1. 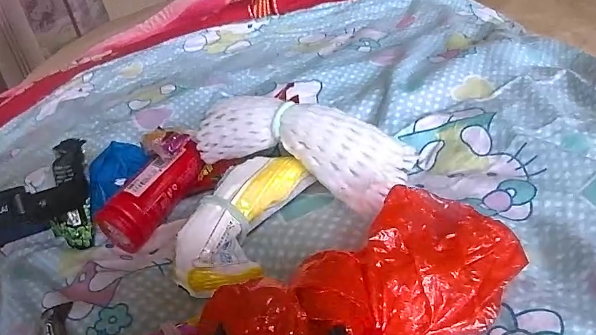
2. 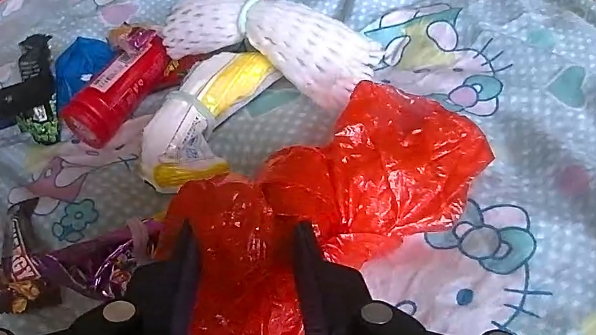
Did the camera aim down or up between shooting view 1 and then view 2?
Down.
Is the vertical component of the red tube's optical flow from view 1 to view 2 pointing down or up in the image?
Up.
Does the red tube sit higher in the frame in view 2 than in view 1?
Yes.
